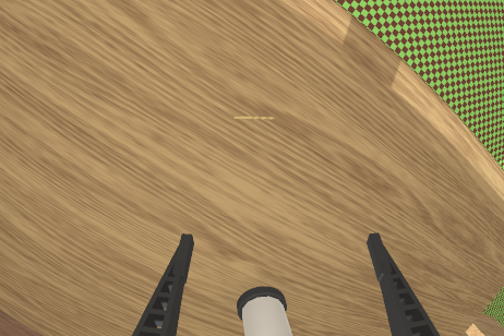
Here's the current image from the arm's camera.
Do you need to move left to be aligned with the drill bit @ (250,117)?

yes

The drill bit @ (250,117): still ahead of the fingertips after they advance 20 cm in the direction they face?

yes

